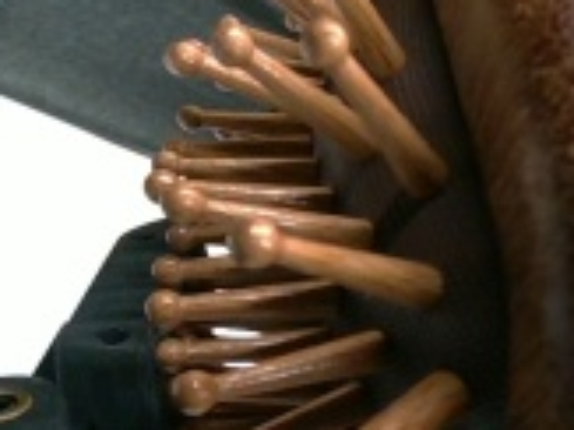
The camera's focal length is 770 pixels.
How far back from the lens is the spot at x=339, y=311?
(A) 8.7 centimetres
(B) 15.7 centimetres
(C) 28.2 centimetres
(A) 8.7 centimetres
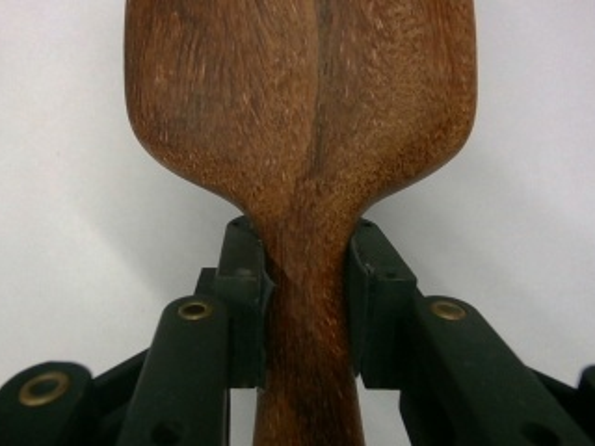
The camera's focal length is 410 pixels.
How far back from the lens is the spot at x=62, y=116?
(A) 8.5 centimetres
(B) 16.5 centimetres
(B) 16.5 centimetres
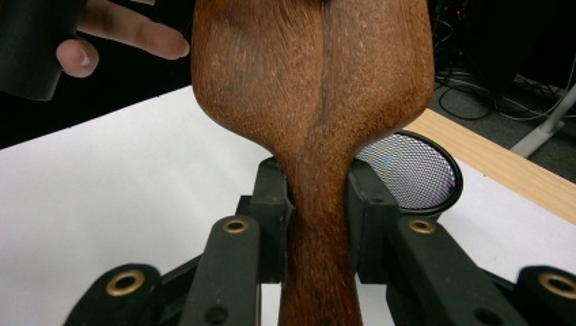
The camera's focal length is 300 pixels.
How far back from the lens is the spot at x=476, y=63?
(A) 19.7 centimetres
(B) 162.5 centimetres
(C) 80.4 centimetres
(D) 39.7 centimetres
(B) 162.5 centimetres
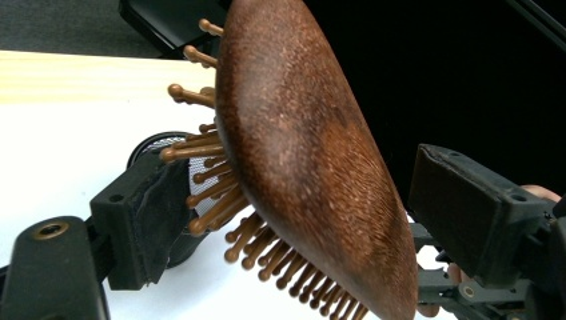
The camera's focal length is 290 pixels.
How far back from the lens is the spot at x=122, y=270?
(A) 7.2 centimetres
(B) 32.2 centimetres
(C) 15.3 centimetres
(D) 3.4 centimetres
(A) 7.2 centimetres
